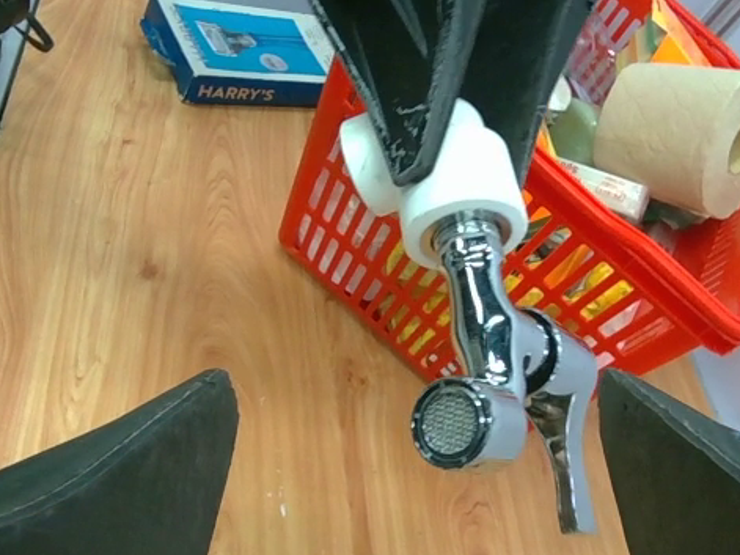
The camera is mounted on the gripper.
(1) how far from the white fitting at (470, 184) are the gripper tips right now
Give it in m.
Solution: 0.066
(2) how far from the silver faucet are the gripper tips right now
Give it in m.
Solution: 0.050
